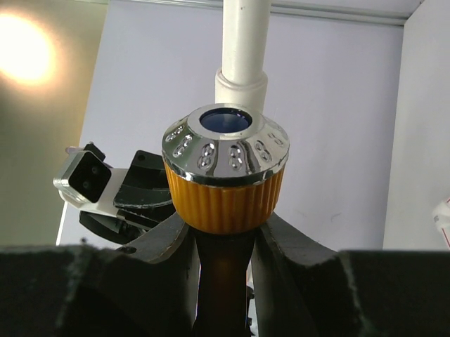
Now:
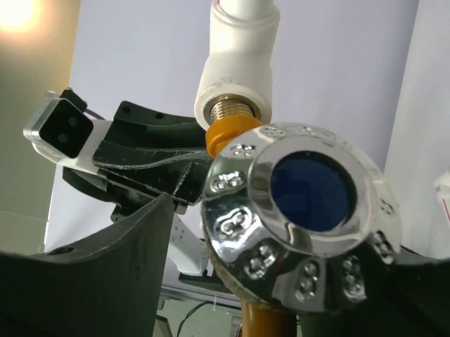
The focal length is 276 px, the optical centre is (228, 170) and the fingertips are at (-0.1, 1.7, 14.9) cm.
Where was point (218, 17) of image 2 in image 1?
[221, 82]
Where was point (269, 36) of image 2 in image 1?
[260, 95]
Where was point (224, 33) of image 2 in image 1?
[225, 94]
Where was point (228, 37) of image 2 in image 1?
[228, 97]
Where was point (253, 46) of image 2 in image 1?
[248, 103]
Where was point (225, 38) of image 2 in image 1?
[226, 97]
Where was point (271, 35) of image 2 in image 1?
[262, 94]
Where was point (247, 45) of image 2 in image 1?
[243, 102]
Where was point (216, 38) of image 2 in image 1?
[219, 97]
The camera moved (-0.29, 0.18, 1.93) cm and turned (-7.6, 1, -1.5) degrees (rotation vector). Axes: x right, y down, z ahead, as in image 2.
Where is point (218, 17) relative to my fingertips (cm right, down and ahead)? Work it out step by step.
In image 1: (221, 82)
Lens distortion: too large to triangulate
Depth by eye ≈ 13.1 cm
Right of the camera = (x − centre x) × depth / focal length = (218 − 228) × 13.1 / 276 = -0.5 cm
Down from the camera = (y − centre y) × depth / focal length = (17 − 170) × 13.1 / 276 = -7.3 cm
Offset = (right, down, depth) − fingertips = (-0.5, -7.3, 13.1) − (-0.1, 1.7, 14.9) = (-0.4, -9.0, -1.8) cm
Would closing now pinch that exact spot? no
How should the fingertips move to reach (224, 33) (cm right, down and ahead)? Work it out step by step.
In image 1: (225, 94)
Lens distortion: small
With the camera's turn undone = (225, 94) rotated by (7.6, -1, 1.5) degrees = (222, 53)
Disparity in y = 53 − 33 = 20 px
Pixels from centre = 53 − 170 = -117 px
Depth = (focal length × move down − pixels from centre × move ahead) / disparity = (276 × 0.18 − (-117) × 1.93) / 20 = (49.68 − (-225.81)) / 20 = 275.49 / 20 = 13.8 cm
Right of the camera = (x − centre x) × depth / focal length = (224 − 228) × 13.8 / 276 = -0.2 cm
Down from the camera = (y − centre y) × depth / focal length = (33 − 170) × 13.8 / 276 = -6.9 cm
Offset = (right, down, depth) − fingertips = (-0.2, -6.9, 13.8) − (-0.1, 1.7, 14.9) = (-0.1, -8.6, -1.1) cm
Would closing now pinch that exact spot? no
